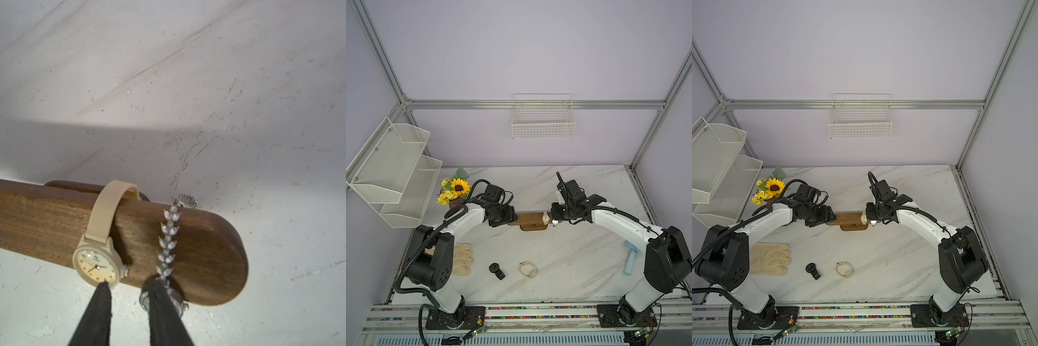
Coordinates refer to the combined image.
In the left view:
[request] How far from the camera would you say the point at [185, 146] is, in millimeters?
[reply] 209 mm, roughly.
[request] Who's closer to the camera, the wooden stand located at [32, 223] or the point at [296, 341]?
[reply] Going with the wooden stand located at [32, 223].
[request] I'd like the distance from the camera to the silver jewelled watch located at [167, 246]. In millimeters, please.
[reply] 117 mm, roughly.
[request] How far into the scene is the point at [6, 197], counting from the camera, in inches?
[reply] Roughly 5.2 in from the viewpoint.
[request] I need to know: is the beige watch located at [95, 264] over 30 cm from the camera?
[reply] no
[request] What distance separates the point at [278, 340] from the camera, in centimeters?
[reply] Roughly 19.7 cm from the viewpoint.
